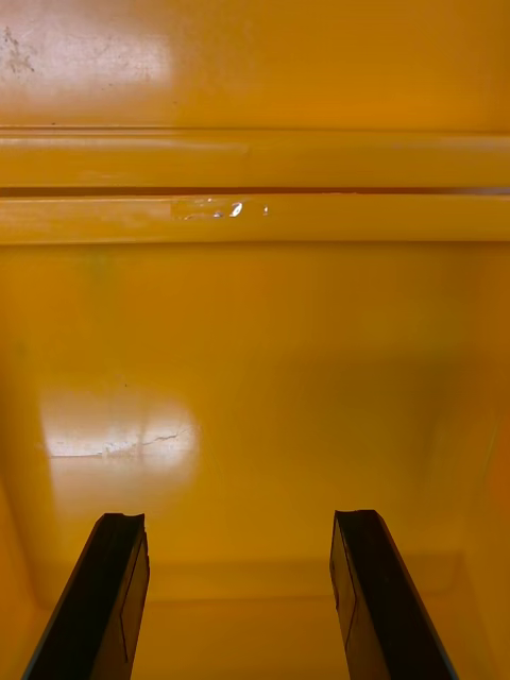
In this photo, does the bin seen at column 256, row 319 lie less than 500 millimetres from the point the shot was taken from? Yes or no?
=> Yes.
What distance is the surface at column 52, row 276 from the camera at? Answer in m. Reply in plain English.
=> Seen from the camera, the surface at column 52, row 276 lies at a depth of 0.205 metres.
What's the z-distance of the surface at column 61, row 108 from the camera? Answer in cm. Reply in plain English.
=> The camera sees the surface at column 61, row 108 at a depth of 17.8 centimetres.
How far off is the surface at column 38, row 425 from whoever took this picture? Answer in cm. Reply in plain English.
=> From where the picture was taken, the surface at column 38, row 425 is about 23.9 centimetres away.
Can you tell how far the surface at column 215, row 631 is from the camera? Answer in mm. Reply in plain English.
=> From where the picture was taken, the surface at column 215, row 631 is about 289 millimetres away.
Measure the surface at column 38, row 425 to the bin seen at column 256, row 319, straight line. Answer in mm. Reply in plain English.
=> Measured point to point, the surface at column 38, row 425 and the bin seen at column 256, row 319 are 141 millimetres apart.
